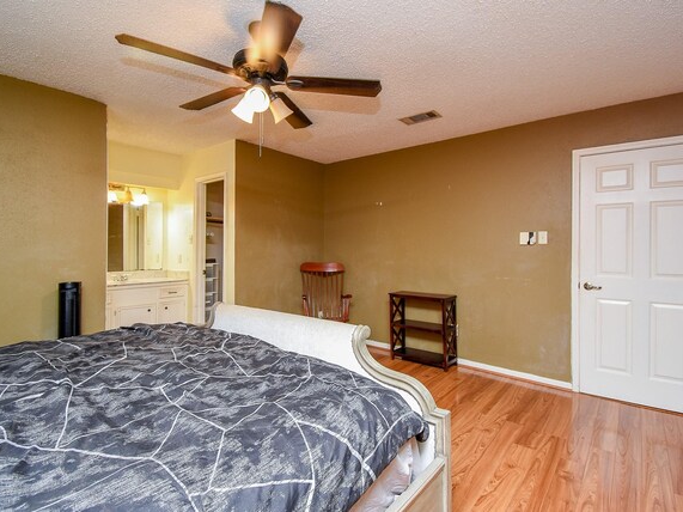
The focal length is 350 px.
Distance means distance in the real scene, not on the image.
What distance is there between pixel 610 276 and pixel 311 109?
9.41ft

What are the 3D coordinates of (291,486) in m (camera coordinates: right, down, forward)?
(-0.12, 0.56, 0.85)

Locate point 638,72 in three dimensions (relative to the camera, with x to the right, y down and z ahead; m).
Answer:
(2.00, -1.24, 2.41)

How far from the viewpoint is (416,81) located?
8.32 ft

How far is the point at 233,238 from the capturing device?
379 centimetres

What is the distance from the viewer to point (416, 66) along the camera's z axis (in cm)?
233

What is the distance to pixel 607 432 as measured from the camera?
2.38 m

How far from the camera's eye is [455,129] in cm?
353

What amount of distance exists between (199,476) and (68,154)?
3.00m

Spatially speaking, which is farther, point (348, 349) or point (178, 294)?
point (178, 294)

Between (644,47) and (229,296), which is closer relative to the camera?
(644,47)

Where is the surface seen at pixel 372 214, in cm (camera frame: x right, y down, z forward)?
(39, -52, 448)

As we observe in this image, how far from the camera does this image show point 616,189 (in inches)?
115

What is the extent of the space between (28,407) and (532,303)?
11.7ft

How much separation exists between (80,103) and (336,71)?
6.90 ft

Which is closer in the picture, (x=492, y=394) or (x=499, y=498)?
(x=499, y=498)

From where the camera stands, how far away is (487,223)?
3597mm

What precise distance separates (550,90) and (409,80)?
43.2 inches

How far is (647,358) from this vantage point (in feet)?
9.20

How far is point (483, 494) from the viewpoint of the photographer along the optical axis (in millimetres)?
1793

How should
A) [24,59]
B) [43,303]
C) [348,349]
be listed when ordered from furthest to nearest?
[43,303]
[24,59]
[348,349]

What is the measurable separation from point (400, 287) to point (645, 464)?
8.41ft

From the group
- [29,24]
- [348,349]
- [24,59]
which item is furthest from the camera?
[24,59]
